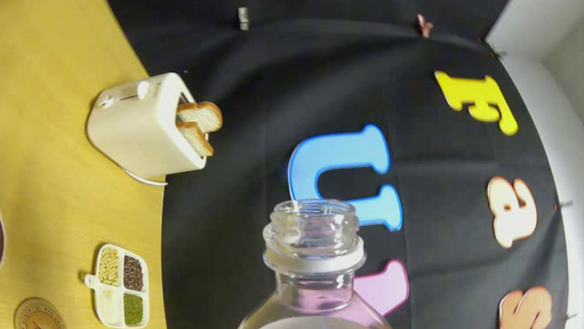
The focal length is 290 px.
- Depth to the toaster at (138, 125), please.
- Approximately 0.40 m.
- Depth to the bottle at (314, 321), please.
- Approximately 0.08 m.
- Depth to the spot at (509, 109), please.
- Approximately 0.91 m.
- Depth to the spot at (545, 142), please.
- Approximately 0.85 m.
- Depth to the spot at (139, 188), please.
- Approximately 0.58 m.
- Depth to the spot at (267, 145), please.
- Approximately 0.79 m.
